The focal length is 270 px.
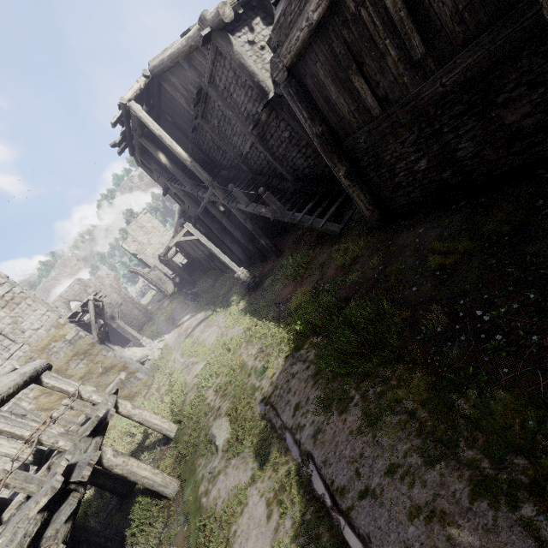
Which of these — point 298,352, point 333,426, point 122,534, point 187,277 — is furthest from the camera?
point 187,277

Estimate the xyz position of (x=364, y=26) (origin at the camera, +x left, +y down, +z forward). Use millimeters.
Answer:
(-1598, -4370, 4848)

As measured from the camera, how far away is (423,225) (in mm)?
6477

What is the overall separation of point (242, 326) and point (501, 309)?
9.14m

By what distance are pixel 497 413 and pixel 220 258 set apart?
1264cm

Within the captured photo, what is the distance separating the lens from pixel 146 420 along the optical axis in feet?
29.7

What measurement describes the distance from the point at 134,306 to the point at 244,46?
1480 inches

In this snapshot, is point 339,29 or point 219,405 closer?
point 339,29

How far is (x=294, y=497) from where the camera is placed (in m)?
3.91

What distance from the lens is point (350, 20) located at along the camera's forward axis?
4.95m

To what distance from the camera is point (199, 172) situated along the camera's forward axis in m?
13.8

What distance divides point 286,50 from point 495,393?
23.9 feet

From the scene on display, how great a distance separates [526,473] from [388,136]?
6045 millimetres

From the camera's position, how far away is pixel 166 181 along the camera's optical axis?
1767 centimetres

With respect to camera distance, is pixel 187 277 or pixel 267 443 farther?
pixel 187 277

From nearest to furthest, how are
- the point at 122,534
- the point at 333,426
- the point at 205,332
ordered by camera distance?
the point at 333,426, the point at 122,534, the point at 205,332

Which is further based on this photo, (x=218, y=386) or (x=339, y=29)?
(x=218, y=386)

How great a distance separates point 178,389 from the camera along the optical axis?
12172mm

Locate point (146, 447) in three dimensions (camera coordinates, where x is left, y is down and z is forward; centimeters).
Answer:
(519, 708, 1119)

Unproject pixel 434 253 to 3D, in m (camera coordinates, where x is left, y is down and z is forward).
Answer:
(-3.09, -0.39, 5.28)

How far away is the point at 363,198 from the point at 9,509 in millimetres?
11078

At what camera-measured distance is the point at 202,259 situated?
2777 centimetres

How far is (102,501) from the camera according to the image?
34.2 feet
